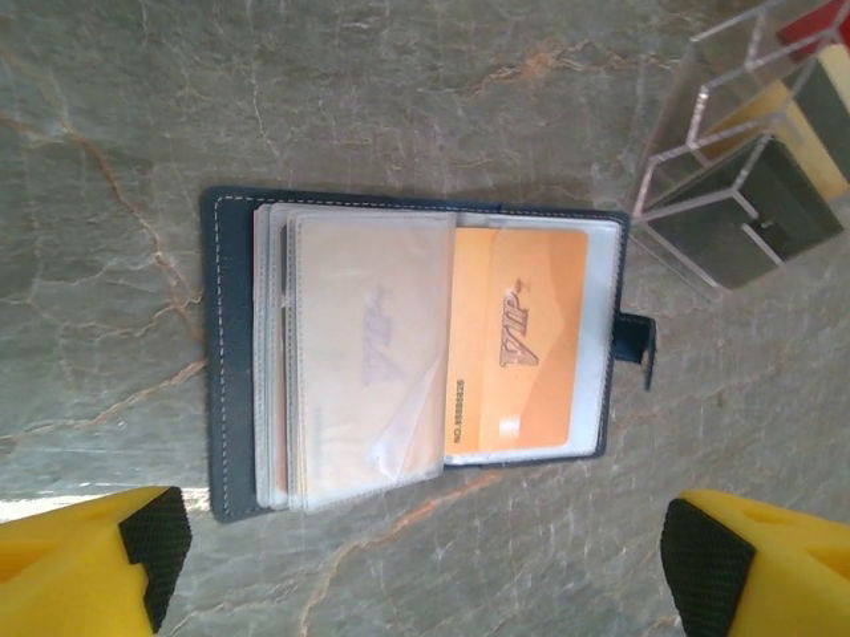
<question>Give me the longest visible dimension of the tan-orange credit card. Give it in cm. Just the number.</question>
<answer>8.5</answer>
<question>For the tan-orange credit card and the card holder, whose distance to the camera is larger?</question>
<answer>tan-orange credit card</answer>
